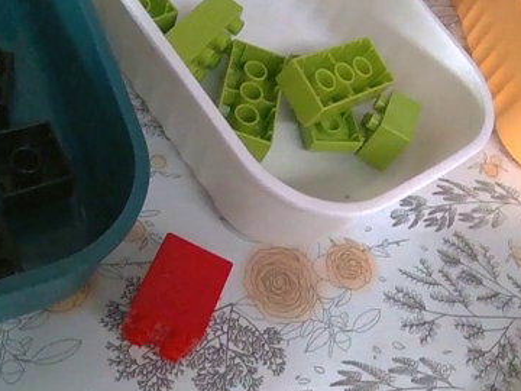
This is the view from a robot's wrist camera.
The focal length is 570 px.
Operator: From the camera's view, to catch the green lego at (323,83) before it topples sideways into the red lego at (178,296), put the support on its right or left side?
[A] left [B] right
Robot: A
Operator: From the camera's view, which side of the red lego at (178,296) should you push, right or left, to slide it away from the green lego at (323,83)?
[A] left [B] right
Robot: B
